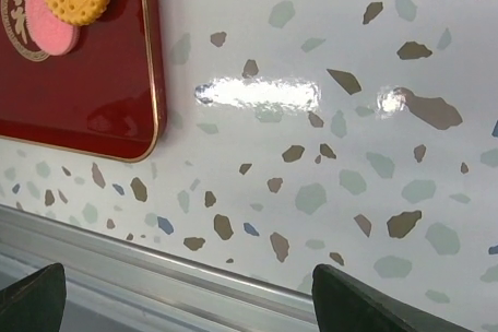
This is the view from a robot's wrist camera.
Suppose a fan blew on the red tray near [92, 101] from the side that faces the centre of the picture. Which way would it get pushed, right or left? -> left
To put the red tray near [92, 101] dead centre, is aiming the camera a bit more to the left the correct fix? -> yes
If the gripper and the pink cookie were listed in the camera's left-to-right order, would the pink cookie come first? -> yes
